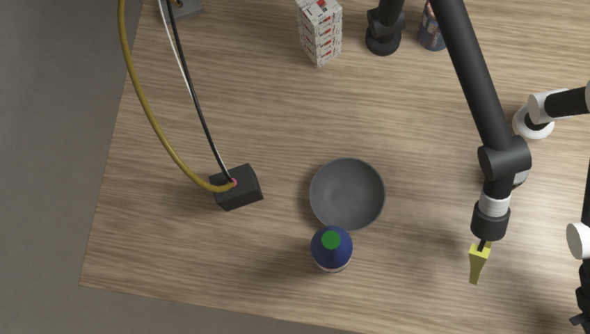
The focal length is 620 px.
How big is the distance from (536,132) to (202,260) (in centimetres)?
74.7

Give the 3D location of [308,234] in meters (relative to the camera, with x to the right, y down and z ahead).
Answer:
(0.029, 0.143, 1.306)

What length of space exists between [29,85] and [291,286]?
1362mm

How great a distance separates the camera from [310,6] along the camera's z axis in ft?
3.88

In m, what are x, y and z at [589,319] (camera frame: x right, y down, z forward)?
(0.513, 0.266, 1.080)

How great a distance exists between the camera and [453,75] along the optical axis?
1360 mm

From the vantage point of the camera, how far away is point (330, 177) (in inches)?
51.80

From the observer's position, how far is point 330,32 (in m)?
1.25

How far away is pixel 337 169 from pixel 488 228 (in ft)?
1.20

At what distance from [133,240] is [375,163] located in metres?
0.54

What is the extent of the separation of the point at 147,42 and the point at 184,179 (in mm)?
336

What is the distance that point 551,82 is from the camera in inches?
52.83

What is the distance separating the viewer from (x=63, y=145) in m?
2.09

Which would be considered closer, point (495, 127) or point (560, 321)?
point (495, 127)

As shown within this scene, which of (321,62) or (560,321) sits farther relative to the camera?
(321,62)

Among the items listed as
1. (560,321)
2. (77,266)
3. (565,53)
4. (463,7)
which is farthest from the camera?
(77,266)

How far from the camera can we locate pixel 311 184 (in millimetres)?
1285

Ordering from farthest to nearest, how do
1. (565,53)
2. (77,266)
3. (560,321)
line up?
(77,266) → (565,53) → (560,321)

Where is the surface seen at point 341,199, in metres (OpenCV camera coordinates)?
(0.098, 0.068, 1.313)

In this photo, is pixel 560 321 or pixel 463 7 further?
pixel 560 321

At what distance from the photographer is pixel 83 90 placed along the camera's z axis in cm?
213.1

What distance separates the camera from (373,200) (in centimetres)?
129.8

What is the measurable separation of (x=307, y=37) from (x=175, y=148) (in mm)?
375
